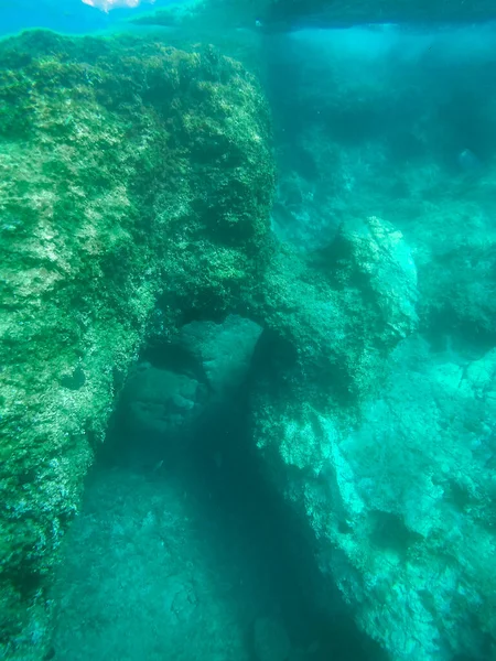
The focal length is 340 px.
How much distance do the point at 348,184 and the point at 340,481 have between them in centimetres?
662

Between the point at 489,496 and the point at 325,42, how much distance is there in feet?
42.4

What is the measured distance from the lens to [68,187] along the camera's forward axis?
9.11 feet

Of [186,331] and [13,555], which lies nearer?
[13,555]

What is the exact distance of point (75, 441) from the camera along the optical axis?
2754 mm

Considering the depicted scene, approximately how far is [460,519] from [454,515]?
2.8 inches

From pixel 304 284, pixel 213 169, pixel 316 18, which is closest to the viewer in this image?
pixel 213 169

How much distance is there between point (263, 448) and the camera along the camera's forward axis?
4867 mm

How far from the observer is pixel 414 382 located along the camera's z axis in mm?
5391

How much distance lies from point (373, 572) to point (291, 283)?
3.68 m

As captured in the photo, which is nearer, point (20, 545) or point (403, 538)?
point (20, 545)

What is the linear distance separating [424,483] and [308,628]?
2.80 metres

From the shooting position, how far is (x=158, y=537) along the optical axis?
5.17 m

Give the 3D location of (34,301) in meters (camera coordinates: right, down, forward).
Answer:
(-1.51, -0.21, 2.42)

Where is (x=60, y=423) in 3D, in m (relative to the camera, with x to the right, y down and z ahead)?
(-1.40, 0.70, 2.56)

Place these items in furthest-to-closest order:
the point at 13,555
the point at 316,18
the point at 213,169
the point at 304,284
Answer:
the point at 316,18
the point at 304,284
the point at 213,169
the point at 13,555

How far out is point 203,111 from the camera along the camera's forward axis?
387 cm

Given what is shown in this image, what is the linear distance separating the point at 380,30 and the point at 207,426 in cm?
1476

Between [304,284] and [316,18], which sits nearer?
[304,284]

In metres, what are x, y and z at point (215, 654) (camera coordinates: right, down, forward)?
(-0.45, 4.53, 4.79)

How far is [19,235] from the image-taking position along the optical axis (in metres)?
2.42

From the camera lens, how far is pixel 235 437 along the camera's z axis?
577 cm

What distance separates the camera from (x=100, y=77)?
362 cm
